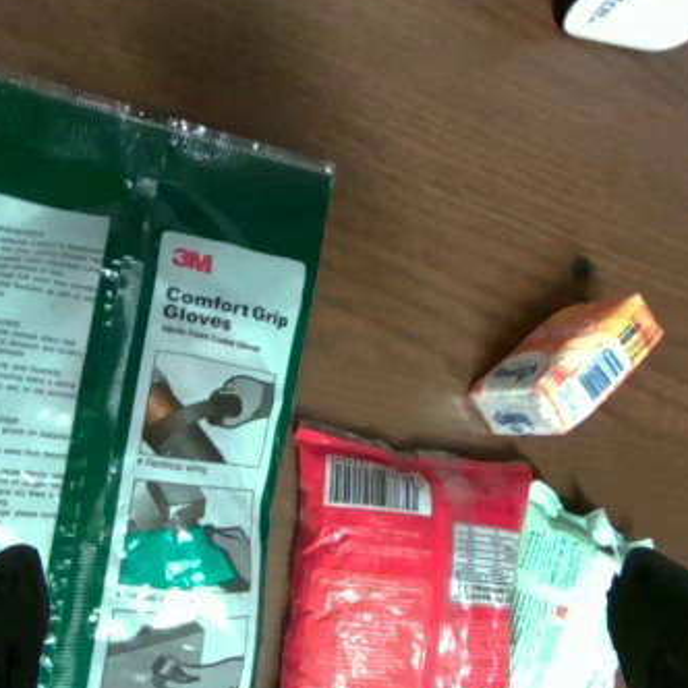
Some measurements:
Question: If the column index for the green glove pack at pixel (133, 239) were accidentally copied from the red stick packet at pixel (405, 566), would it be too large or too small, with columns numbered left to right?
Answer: Too large

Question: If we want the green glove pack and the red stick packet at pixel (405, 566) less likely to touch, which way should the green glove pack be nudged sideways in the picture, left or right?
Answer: Left

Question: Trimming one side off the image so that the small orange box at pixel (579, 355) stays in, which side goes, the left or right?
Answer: Left

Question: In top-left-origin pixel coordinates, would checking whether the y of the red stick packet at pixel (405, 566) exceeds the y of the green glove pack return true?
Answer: Yes

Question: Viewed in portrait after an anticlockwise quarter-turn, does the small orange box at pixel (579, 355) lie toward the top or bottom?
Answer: Top

